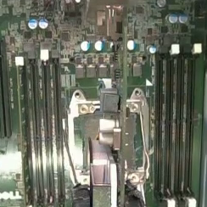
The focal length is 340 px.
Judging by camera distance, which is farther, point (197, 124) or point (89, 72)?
point (197, 124)

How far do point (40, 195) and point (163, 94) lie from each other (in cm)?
15.3

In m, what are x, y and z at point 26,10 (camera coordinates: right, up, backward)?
(-0.068, 0.082, -0.291)

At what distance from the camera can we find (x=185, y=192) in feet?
1.092

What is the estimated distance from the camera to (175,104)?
0.321 metres

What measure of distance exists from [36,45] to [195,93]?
0.156 metres

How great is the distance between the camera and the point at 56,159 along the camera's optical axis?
31.9 centimetres

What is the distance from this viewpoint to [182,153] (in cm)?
32.9

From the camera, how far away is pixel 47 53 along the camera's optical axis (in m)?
0.282

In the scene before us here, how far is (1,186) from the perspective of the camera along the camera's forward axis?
32.1cm

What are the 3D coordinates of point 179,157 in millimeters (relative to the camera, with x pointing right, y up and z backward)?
(74, -52, -330)

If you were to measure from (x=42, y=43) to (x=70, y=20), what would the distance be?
33 millimetres

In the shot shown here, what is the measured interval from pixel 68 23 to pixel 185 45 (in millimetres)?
106

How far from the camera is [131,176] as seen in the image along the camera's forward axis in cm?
32.4

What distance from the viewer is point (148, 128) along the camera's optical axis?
322mm
